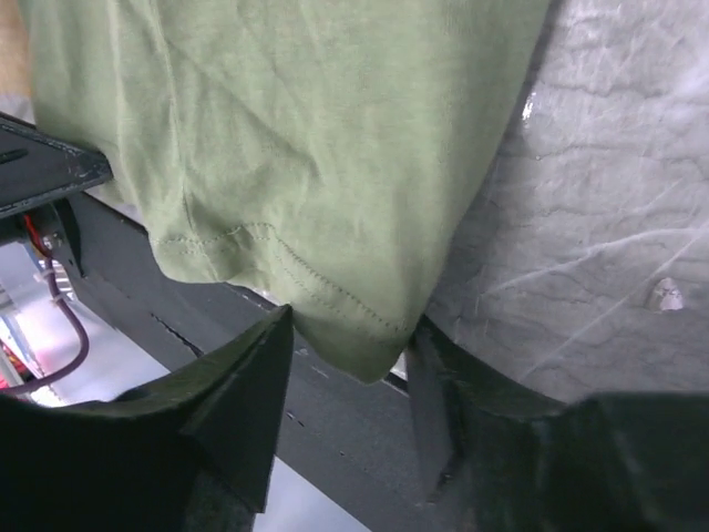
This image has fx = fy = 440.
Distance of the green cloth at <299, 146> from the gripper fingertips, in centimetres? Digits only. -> 5.9
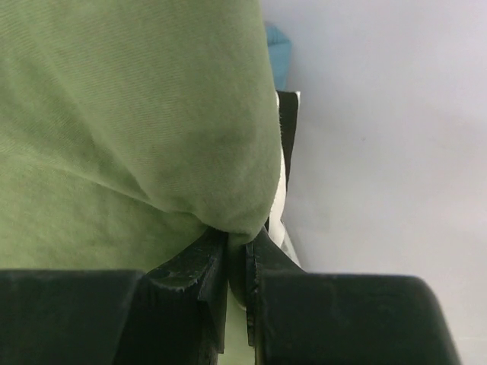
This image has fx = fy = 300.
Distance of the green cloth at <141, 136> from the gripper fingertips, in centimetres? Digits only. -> 6.4
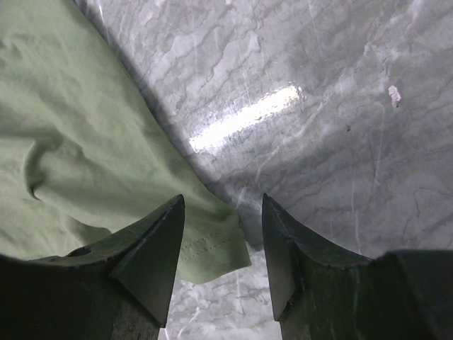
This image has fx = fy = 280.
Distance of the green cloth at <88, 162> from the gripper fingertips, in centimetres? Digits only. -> 11.0
